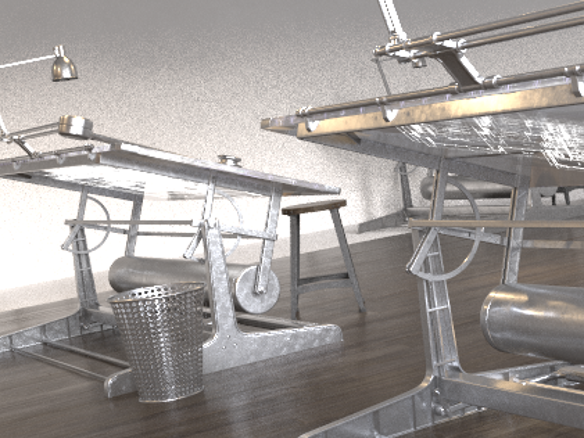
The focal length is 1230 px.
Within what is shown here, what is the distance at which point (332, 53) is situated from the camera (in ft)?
35.2

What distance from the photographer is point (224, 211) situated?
10282 mm

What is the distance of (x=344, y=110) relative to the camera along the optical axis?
2.93 m

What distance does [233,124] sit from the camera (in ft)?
33.9

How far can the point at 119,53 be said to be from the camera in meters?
9.89

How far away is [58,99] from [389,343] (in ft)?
18.0

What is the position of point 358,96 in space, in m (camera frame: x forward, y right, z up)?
(10.84, 0.59, 1.09)

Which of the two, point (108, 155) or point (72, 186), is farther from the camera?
point (72, 186)

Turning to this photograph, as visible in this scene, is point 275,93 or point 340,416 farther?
point 275,93

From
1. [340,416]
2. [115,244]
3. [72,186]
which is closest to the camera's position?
[340,416]

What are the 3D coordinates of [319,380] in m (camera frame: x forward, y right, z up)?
(4.31, 0.10, -0.56)

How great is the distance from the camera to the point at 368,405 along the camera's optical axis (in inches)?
150

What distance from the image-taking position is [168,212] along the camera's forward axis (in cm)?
1007

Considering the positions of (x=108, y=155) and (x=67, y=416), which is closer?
(x=67, y=416)

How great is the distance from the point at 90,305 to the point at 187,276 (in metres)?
1.15

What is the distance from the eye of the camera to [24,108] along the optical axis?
377 inches

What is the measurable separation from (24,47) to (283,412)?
629cm

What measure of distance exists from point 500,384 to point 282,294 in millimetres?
3610

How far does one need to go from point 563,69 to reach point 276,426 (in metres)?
1.89

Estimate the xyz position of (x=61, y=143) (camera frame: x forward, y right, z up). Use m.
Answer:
(9.69, -1.74, 0.58)

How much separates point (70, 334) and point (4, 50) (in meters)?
3.81

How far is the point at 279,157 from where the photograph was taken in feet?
34.5

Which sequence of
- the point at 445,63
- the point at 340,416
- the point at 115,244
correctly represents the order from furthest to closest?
the point at 115,244 → the point at 340,416 → the point at 445,63
